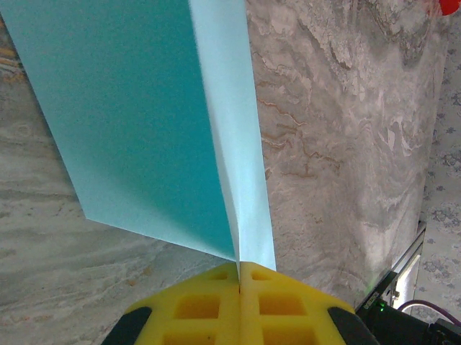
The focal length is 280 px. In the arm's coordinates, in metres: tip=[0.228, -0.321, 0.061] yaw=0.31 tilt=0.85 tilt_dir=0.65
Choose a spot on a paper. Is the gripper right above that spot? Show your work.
Paper: pixel (144, 108)
Where the gripper would land: (160, 238)
Gap right in the image ≈ -0.026 m
Gap up in the image ≈ 0.054 m
Image right, in the arm's axes = (cos(yaw), sin(yaw)) = (cos(0.31), sin(0.31)) = (0.952, 0.305)
Image up, in the arm's axes = (-sin(yaw), cos(yaw)) = (-0.305, 0.952)
Move = gap right × image right + gap up × image up = -0.026 × (0.952, 0.305) + 0.054 × (-0.305, 0.952) = (-0.041, 0.043) m
New position = tip + move = (0.228, -0.321) + (-0.041, 0.043) = (0.187, -0.278) m
Length of the move = √((-0.041)² + 0.043²) = 0.059 m
Lined up (within 0.02 m)? 0.059 ≥ 0.02, so no
